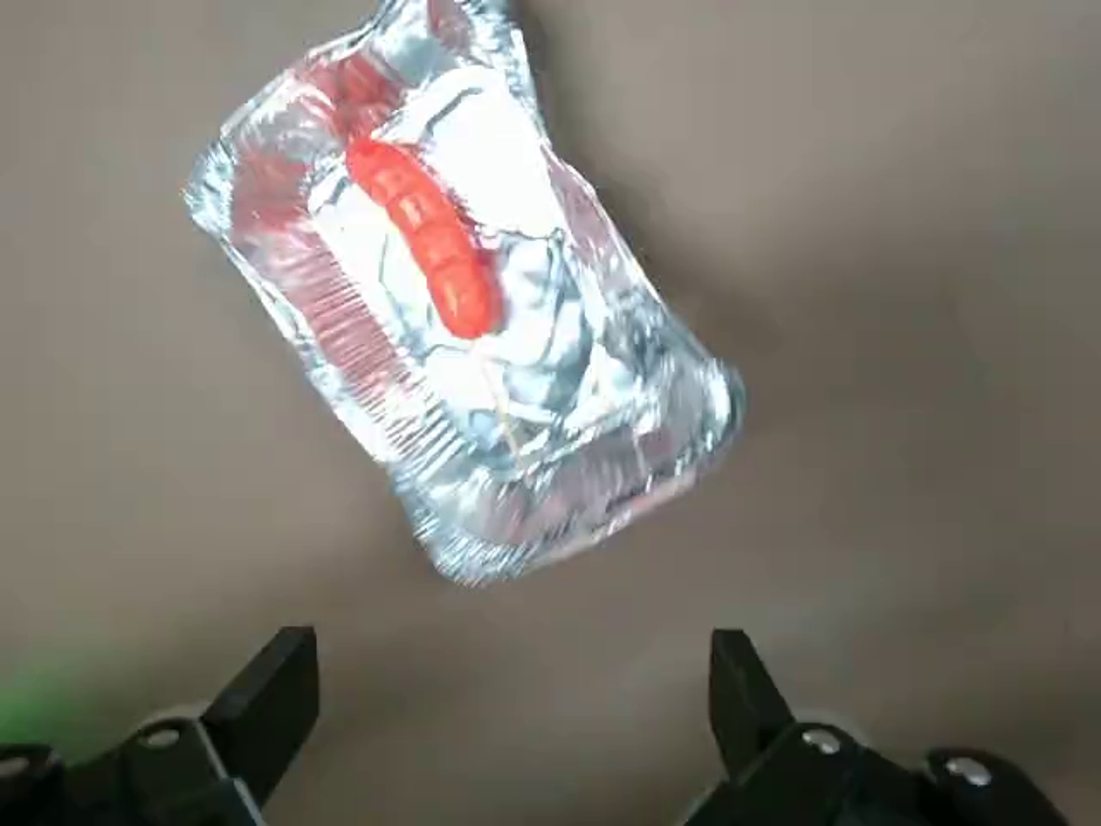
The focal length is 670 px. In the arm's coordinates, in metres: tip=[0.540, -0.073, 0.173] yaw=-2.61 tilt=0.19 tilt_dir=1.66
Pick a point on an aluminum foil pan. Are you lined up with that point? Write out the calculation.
Aluminum foil pan: pixel (568, 415)
Spot straight below the gripper: (572, 422)
Offset right in the picture ≈ -0.002 m
Offset up in the picture ≈ 0.003 m
Picture right, in the arm's axes = (cos(yaw), sin(yaw)) = (cos(-2.61), sin(-2.61)) = (-0.862, -0.507)
Picture up, in the arm's axes = (-sin(yaw), cos(yaw)) = (0.507, -0.862)
Move = offset right × picture right + offset up × picture up = -0.002 × (-0.862, -0.507) + 0.003 × (0.507, -0.862) = (0.003, -0.002) m
New position = tip + move = (0.540, -0.073) + (0.003, -0.002) = (0.543, -0.075) m
Length of the move = √(0.003² + (-0.002)²) = 0.004 m
Lined up (within 0.02 m)? 0.004 < 0.02, so yes
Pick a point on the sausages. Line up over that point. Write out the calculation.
Sausages: pixel (422, 234)
Spot straight below the gripper: (572, 422)
Offset right in the picture ≈ -0.067 m
Offset up in the picture ≈ 0.087 m
Picture right, in the arm's axes = (cos(yaw), sin(yaw)) = (cos(-2.61), sin(-2.61)) = (-0.862, -0.507)
Picture up, in the arm's axes = (-sin(yaw), cos(yaw)) = (0.507, -0.862)
Move = offset right × picture right + offset up × picture up = -0.067 × (-0.862, -0.507) + 0.087 × (0.507, -0.862) = (0.102, -0.041) m
New position = tip + move = (0.540, -0.073) + (0.102, -0.041) = (0.642, -0.114) m
Length of the move = √(0.102² + (-0.041)²) = 0.110 m
Lined up before the move (within 0.02 m)? 0.110 ≥ 0.02, so no
